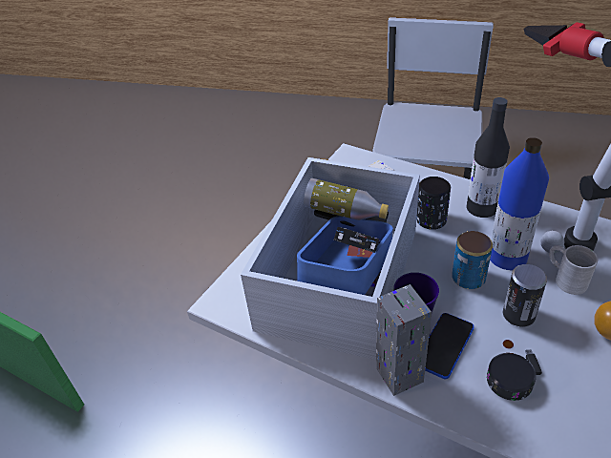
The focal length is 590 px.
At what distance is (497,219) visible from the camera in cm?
122.2

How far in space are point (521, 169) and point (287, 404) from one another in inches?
51.05

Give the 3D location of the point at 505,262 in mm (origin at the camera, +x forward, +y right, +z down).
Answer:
(1266, 439, 75)

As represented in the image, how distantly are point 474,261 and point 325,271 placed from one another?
324mm

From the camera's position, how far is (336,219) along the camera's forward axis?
127.7 centimetres

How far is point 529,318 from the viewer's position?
44.83 inches

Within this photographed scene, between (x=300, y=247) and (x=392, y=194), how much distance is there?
0.249 metres

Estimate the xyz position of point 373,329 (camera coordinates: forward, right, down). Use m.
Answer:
(1.071, 0.125, 0.185)

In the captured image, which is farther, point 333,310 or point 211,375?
point 211,375

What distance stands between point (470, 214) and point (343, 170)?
1.138 ft

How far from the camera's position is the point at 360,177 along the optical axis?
1323mm

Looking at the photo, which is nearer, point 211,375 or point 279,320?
point 279,320

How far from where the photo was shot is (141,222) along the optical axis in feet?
9.359

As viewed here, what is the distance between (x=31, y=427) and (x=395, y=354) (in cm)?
162.7

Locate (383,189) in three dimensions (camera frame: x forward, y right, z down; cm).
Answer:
(132.3, 17.6, -9.0)

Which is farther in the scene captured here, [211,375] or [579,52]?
[211,375]

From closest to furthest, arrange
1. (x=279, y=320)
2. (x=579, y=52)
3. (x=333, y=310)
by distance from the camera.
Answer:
1. (x=333, y=310)
2. (x=279, y=320)
3. (x=579, y=52)

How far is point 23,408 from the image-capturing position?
7.051ft

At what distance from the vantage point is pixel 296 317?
3.690 feet

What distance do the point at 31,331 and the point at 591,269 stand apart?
1602 millimetres

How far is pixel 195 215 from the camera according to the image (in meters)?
2.867

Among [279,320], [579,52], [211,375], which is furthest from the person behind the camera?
[211,375]

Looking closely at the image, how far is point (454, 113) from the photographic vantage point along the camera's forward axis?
2543 millimetres
